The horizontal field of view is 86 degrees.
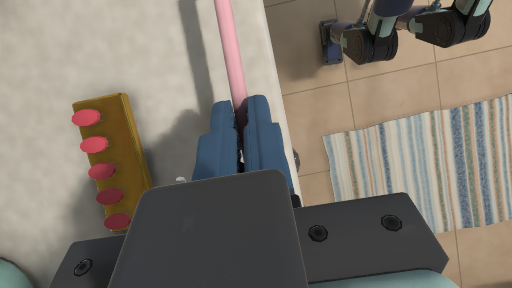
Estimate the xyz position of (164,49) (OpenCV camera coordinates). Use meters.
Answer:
(-0.069, -0.071, 0.205)

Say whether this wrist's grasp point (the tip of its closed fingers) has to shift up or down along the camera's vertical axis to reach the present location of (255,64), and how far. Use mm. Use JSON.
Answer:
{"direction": "up", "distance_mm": 45}

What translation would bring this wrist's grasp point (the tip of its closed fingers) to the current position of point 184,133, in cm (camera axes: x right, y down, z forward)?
(-4.9, 0.6, 5.7)

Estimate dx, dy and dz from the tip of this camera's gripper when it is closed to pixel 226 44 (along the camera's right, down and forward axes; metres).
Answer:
(-0.009, -0.039, -0.011)

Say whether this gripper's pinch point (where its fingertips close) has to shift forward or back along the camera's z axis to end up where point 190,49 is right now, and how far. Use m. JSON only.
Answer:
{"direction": "forward", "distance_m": 0.047}

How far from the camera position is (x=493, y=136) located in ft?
3.482

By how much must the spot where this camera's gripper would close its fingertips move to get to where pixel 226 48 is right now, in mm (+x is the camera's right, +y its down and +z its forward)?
(-9, -37, -10)

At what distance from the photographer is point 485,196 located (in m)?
1.098

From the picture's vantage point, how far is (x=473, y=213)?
3.634 ft

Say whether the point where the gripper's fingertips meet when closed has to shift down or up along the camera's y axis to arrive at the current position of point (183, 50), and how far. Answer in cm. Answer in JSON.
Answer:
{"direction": "up", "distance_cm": 5.5}

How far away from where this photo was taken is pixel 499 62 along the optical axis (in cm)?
102.4

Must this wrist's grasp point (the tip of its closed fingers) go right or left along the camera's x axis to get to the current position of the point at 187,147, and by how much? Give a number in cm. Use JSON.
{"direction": "left", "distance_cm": 4.7}

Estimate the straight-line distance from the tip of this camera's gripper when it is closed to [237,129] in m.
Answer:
0.007

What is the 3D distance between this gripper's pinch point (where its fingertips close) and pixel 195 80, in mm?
72

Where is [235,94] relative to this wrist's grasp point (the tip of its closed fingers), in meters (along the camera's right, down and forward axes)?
(-0.004, -0.013, -0.007)

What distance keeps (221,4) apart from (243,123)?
64 mm

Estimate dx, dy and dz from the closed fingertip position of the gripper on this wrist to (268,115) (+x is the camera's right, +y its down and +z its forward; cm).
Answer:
(1.3, 0.1, -2.5)

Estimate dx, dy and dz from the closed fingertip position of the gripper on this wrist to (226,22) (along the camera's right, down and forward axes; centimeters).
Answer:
(-0.8, -5.0, -1.2)
